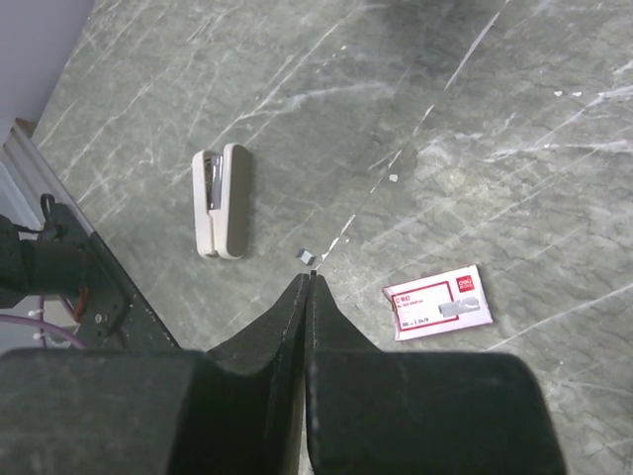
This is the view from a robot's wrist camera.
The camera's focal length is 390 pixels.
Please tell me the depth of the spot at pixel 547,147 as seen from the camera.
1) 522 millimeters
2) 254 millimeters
2
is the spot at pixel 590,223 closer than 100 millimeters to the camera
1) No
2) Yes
1
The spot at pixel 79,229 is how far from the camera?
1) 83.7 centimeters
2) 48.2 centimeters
2
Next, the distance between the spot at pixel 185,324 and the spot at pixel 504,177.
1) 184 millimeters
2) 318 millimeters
2
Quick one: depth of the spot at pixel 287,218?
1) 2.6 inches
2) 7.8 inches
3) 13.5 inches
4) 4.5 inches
3
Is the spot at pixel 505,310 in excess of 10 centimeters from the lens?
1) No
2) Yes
2
